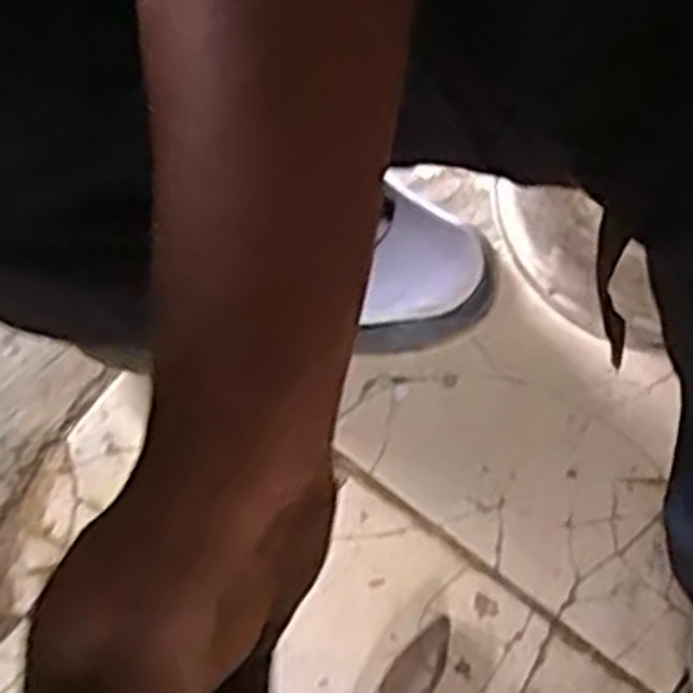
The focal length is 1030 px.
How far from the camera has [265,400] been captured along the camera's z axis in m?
0.308

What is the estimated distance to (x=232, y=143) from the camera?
1.032 feet

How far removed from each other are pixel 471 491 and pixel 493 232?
0.176m

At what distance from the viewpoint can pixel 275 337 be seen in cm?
31.3

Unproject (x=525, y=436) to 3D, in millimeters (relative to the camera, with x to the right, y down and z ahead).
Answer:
(111, 56, 622)

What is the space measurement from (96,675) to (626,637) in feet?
1.166

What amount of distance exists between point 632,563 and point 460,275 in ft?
0.653

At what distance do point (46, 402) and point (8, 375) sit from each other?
0.033 m

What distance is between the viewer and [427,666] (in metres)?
0.567

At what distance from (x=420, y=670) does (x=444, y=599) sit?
47 mm

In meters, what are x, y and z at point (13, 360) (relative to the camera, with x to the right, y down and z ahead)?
(-0.213, 0.012, 0.711)

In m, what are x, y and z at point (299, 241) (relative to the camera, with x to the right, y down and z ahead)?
(-0.013, -0.031, 0.322)

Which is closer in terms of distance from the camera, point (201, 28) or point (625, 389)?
point (201, 28)

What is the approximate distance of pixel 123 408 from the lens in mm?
681

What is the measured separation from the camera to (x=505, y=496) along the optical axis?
0.612 metres

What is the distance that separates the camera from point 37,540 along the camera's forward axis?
669 mm

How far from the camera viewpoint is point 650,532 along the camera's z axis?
1.924ft

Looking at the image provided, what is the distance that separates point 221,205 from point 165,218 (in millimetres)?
17

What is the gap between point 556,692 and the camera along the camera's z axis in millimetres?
566
